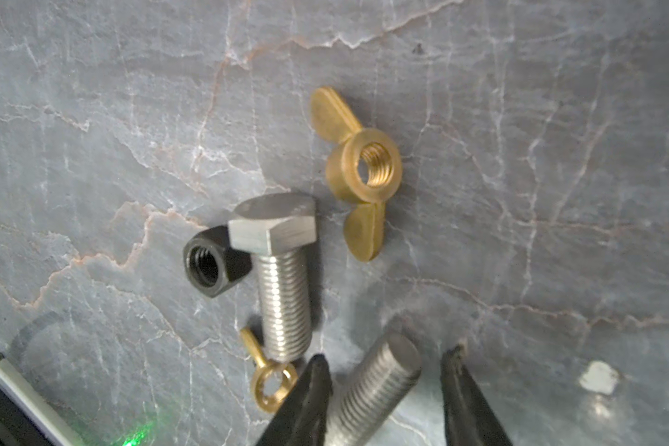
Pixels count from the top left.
In the plane normal to the approach direction, the tool must move to align with the black nut @ (217, 266) by 6 cm left and 1 cm up.
As far as I can tell, the black nut @ (217, 266) is 12 cm from the camera.
The silver screw @ (385, 375) appears at a camera distance of 9 cm.
